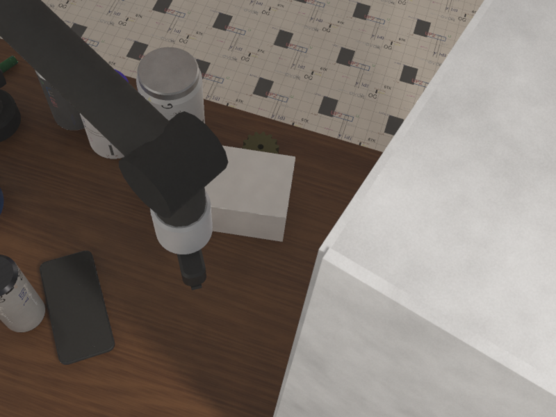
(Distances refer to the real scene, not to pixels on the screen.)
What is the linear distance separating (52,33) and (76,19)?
59.57 inches

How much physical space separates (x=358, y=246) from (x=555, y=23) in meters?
0.172

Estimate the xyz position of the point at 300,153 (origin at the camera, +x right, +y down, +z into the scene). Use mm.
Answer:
(34, -82, 1018)

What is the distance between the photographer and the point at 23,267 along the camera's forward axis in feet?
2.975

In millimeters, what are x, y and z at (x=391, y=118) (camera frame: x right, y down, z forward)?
(316, -250, 1873)

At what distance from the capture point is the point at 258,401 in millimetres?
842

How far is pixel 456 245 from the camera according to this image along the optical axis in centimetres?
29.0

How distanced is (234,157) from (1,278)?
0.335 m

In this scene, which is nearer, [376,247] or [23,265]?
[376,247]

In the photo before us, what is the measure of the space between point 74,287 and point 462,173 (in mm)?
691

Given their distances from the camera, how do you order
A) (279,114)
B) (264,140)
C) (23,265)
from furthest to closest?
(279,114), (264,140), (23,265)

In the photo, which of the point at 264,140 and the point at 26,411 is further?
the point at 264,140

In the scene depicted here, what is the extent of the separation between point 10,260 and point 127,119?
0.310 meters

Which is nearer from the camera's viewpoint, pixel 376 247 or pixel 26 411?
pixel 376 247

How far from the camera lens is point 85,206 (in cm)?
95.5

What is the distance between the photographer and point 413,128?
1.041 feet

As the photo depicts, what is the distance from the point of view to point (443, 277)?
282 mm

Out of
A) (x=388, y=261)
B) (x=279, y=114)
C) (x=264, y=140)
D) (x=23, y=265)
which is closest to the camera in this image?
(x=388, y=261)

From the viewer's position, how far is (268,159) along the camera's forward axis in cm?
92.3

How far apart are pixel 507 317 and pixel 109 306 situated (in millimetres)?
695

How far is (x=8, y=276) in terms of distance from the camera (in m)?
0.759

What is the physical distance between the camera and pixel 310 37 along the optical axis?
1.993m

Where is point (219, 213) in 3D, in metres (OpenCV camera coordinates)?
(-0.077, 0.007, 0.898)
